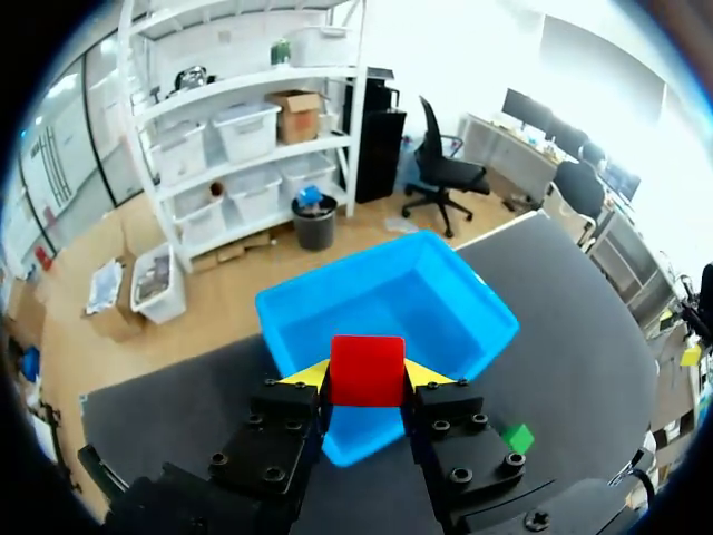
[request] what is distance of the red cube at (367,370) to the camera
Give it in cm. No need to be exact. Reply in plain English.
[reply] The camera sees the red cube at (367,370) at a depth of 10 cm.
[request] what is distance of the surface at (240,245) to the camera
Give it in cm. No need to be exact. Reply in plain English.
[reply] The camera sees the surface at (240,245) at a depth of 124 cm.
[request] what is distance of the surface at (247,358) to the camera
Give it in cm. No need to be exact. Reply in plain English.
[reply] The camera sees the surface at (247,358) at a depth of 23 cm.
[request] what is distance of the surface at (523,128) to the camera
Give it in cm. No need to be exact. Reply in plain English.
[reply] The camera sees the surface at (523,128) at a depth of 199 cm.
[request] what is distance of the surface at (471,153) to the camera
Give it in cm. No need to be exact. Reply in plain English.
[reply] The camera sees the surface at (471,153) at a depth of 235 cm.
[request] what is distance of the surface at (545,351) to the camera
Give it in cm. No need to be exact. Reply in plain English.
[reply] The camera sees the surface at (545,351) at a depth of 27 cm.
